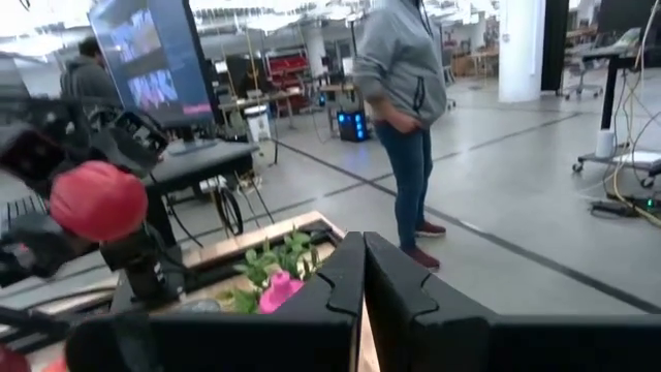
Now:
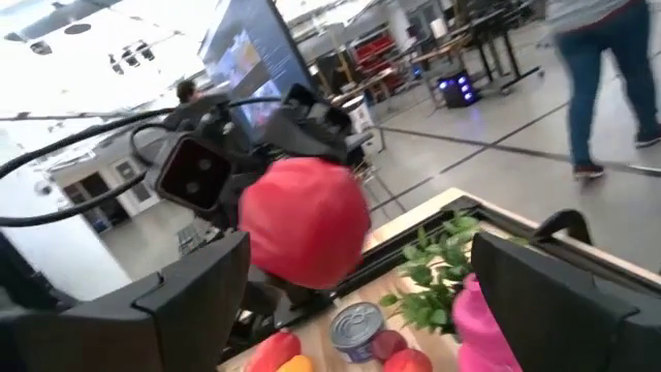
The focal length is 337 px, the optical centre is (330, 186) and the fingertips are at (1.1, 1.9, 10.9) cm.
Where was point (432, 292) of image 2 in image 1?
[258, 289]
